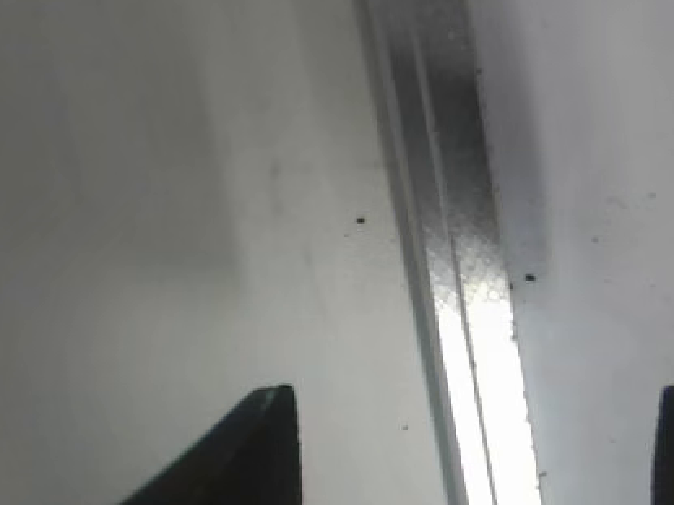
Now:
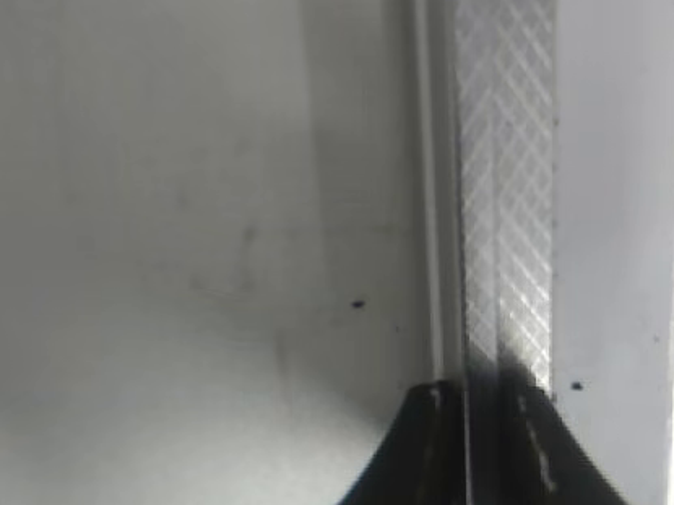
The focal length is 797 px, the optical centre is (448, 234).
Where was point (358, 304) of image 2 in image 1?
[361, 220]
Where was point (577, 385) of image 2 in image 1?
[530, 277]
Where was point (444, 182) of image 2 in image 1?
[405, 122]
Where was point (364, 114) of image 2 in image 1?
[346, 76]
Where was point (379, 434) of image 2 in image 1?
[384, 319]
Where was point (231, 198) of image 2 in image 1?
[259, 142]
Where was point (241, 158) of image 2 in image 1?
[263, 113]
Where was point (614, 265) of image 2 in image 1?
[551, 182]
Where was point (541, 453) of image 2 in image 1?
on the gripper
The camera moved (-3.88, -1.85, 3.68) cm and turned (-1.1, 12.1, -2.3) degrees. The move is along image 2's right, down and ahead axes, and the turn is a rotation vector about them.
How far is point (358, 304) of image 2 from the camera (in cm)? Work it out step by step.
Match in image 1: (361, 220)
Lens distortion: small
Without the rotation = (361, 220) rotated by (1.1, -12.1, 2.3) degrees = (185, 196)
Shift in x = 185 - 358 = -173 px
Pixels from centre = 185 - 448 = -263 px
Depth = (focal length * move right - pixels from centre * move ahead) / shift = (797 * (-3.88) - (-263) * 3.68) / (-173) = (-3092.36 - (-967.84)) / (-173) = -2124.52 / (-173) = 12.3 cm
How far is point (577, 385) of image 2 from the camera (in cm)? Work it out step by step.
Match in image 1: (530, 277)
Lens distortion: small
Without the rotation = (530, 277) rotated by (1.1, -12.1, 2.3) degrees = (360, 262)
Shift in x = 360 - 577 = -217 px
Pixels from centre = 360 - 448 = -88 px
Depth = (focal length * move right - pixels from centre * move ahead) / shift = (797 * (-3.88) - (-88) * 3.68) / (-217) = (-3092.36 - (-323.84)) / (-217) = -2768.52 / (-217) = 12.8 cm
